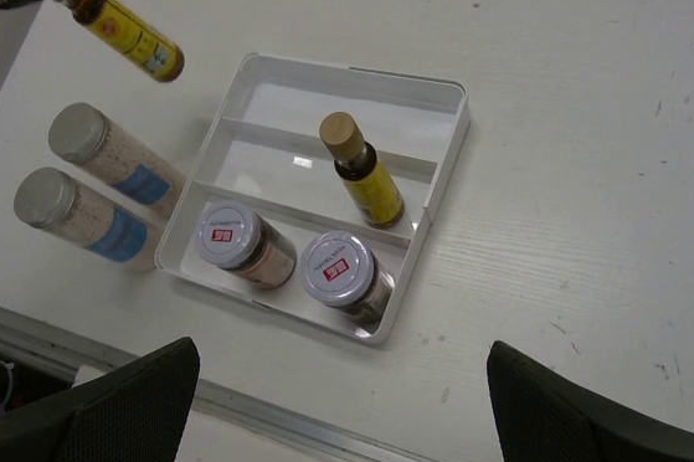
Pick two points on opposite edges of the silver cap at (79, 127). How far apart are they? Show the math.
Physical size ≈ 5.6 cm
Edges: (60, 157), (93, 107)
Size in pixels = √((93 - 60)² + (157 - 107)²) = 60 px
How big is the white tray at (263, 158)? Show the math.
Physical size ≈ 26.9 cm
Edges: (267, 308), (358, 69)
Size in pixels = √((358 - 267)² + (308 - 69)²) = 256 px
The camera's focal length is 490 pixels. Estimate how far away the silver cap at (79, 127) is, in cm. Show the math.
Distance = focal length · physical size / size in pixels = 490 · 5.6 / 60 = 45.7 cm
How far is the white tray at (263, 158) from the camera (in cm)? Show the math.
Distance = focal length · physical size / size in pixels = 490 · 26.9 / 256 = 51.5 cm
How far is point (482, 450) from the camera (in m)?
0.42
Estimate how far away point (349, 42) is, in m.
0.57
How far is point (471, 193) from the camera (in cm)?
48.0
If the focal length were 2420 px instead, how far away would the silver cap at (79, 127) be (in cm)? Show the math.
Distance = focal length · physical size / size in pixels = 2420 · 5.6 / 60 = 225.9 cm
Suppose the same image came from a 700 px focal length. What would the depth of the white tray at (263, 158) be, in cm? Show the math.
Distance = focal length · physical size / size in pixels = 700 · 26.9 / 256 = 73.6 cm
